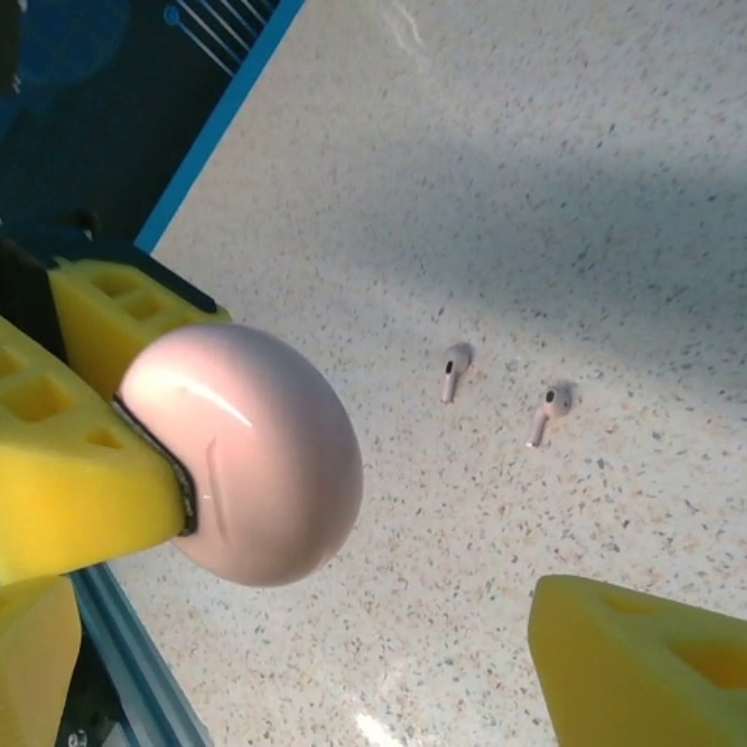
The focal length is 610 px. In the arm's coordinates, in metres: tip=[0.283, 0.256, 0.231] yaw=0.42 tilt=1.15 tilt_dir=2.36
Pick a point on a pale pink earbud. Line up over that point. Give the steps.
Pale pink earbud: at (556, 405)
Spot straight below the gripper: (650, 694)
Offset right in the image ≈ -0.003 m
Offset up in the image ≈ 0.125 m
Image right, in the arm's axes = (cos(yaw), sin(yaw)) = (cos(0.42), sin(0.42)) = (0.913, 0.408)
Image up, in the arm's axes = (-sin(yaw), cos(yaw)) = (-0.408, 0.913)
Move = offset right × image right + offset up × image up = -0.003 × (0.913, 0.408) + 0.125 × (-0.408, 0.913) = (-0.054, 0.113) m
New position = tip + move = (0.283, 0.256) + (-0.054, 0.113) = (0.229, 0.369) m
Length of the move = √((-0.054)² + 0.113²) = 0.125 m
Lined up to begin with (within 0.02 m)? 0.125 ≥ 0.02, so no
